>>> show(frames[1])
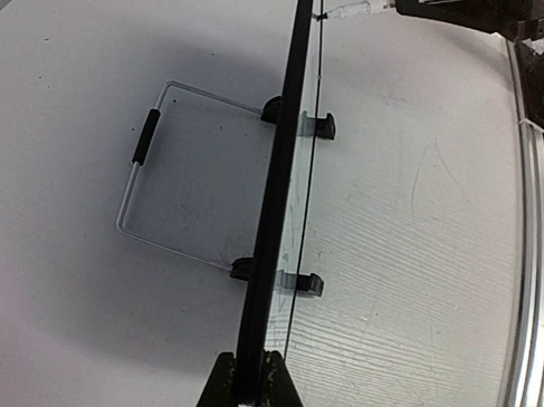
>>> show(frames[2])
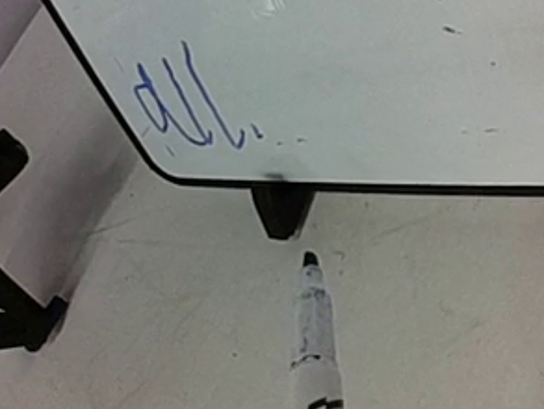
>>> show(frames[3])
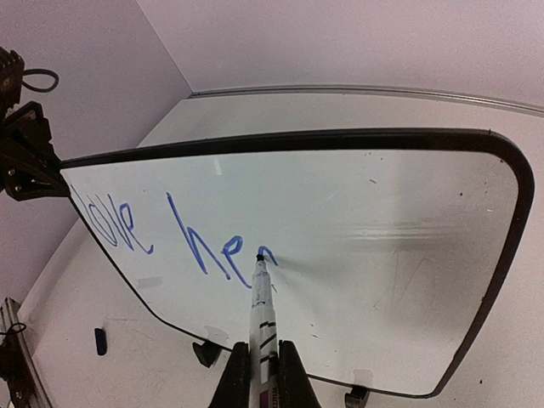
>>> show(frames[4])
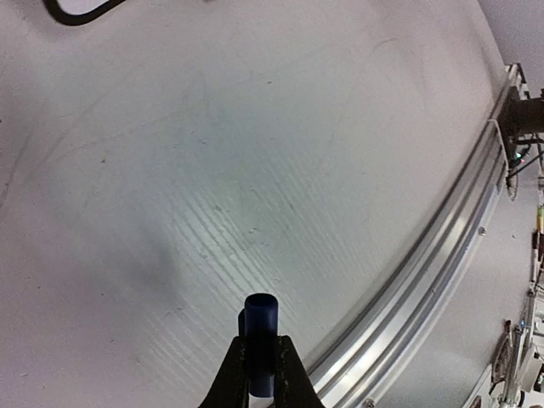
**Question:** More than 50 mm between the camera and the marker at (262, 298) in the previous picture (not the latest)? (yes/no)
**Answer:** yes

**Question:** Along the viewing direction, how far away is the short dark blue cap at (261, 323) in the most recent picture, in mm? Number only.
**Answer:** 87

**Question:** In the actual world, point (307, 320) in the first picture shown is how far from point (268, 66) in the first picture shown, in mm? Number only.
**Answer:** 267

